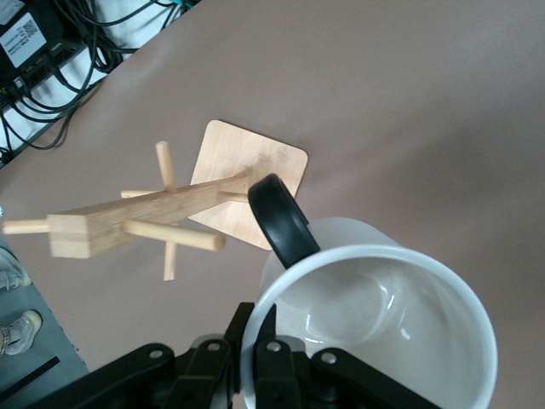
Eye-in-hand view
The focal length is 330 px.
> Suppose scene points in front of the lens get negative z values. Which object's z is the maximum of the two, the cup or the black handle?
the black handle
> Starting at the camera, which would the arm touch after the shorter straight move, the cup or the black handle?
the black handle
